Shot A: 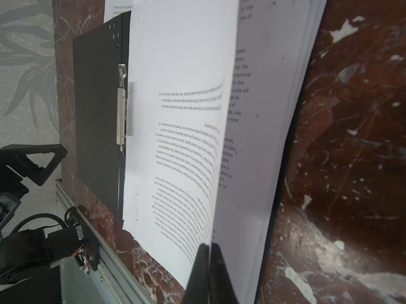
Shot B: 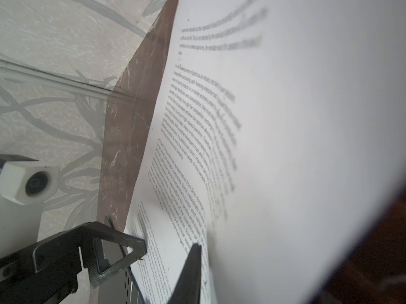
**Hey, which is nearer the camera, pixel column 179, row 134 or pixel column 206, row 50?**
pixel column 206, row 50

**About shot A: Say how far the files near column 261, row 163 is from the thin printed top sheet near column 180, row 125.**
around 94 mm

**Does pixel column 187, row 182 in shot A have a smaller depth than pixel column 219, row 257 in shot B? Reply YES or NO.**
NO

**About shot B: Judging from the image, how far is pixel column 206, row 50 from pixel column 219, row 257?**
around 127 mm

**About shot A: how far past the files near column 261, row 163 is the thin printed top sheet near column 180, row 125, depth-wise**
around 56 mm

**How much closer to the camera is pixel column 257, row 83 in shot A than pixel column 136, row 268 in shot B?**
86 mm

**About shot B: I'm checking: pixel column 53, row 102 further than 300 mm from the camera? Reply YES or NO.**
YES

